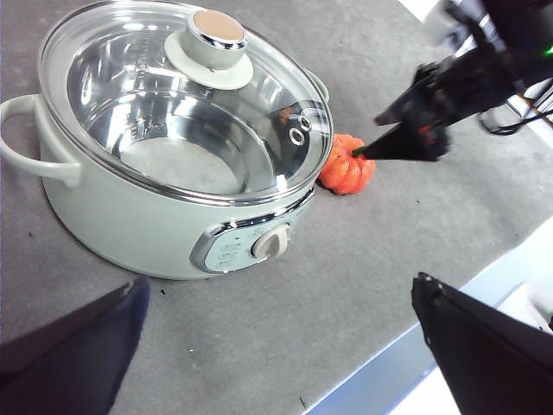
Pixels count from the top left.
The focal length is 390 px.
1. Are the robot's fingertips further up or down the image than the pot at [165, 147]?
In the image, the robot's fingertips appear further down.
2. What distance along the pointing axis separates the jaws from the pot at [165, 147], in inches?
Still 12.9 in.
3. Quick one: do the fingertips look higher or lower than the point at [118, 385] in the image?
In the image, the fingertips appear higher than the point at [118, 385].
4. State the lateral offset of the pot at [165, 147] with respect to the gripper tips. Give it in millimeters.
That's 134 mm to the left.
